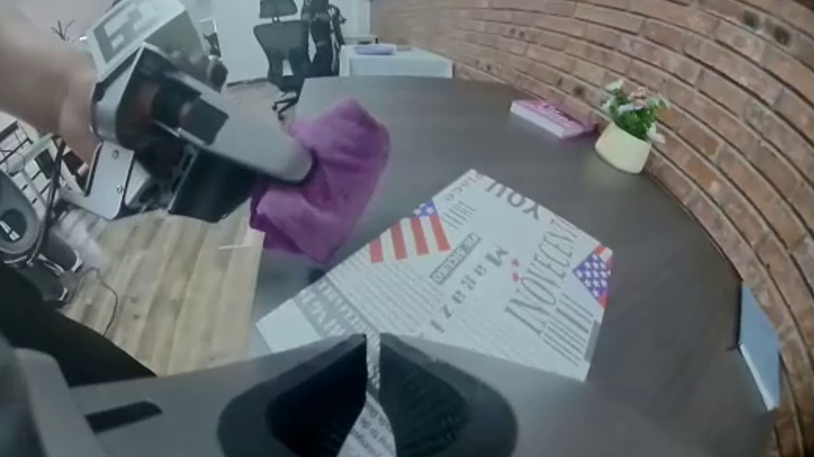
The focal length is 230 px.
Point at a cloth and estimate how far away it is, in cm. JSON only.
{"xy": [326, 182], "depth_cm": 14.5}
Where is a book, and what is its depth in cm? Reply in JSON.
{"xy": [482, 271], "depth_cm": 15.8}
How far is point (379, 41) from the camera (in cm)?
256.9
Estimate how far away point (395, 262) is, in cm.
16.4
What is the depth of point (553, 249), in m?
0.171
